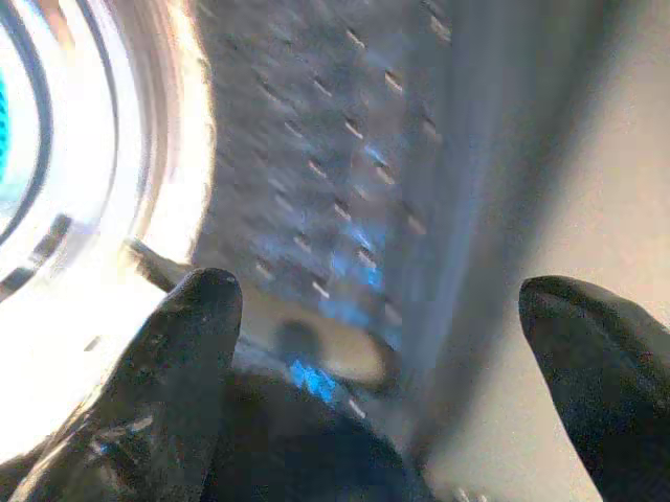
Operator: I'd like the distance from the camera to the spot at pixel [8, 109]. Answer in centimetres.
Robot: Approximately 42 cm.
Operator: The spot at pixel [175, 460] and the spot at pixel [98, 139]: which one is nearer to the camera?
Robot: It looks like the spot at pixel [175, 460] is nearer.
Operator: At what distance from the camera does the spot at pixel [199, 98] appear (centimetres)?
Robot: It's roughly 43 cm from the lens.
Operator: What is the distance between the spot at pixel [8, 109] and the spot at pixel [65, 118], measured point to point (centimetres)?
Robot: Looks like 5 cm.
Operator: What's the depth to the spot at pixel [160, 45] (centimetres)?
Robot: 42 cm.
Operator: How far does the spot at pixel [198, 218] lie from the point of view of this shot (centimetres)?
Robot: Roughly 45 cm from the viewpoint.
